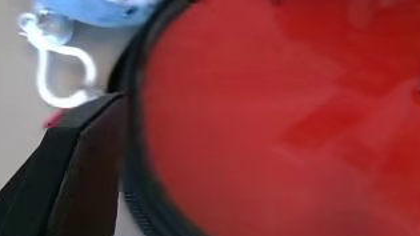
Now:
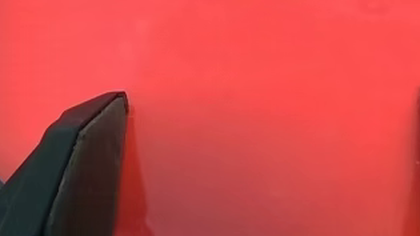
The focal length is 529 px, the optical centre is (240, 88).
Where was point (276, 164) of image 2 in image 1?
[387, 232]
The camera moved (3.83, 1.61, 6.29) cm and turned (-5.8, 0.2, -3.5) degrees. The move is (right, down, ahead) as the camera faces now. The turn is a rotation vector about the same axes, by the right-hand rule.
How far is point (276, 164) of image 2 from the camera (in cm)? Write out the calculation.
Match in image 1: (387, 232)
Lens distortion: small
Corrected for the turn = (387, 232) rotated by (5.8, -0.2, 3.5) degrees = (374, 184)
Shift in x = 374 - 276 = 98 px
Pixels from centre = 374 - 240 = 134 px
Depth = (focal length × move right - pixels from centre × move ahead) / shift = (529 × 3.83 - 134 × 6.29) / 98 = (2026.07 - 842.86) / 98 = 1183.21 / 98 = 12.1 cm
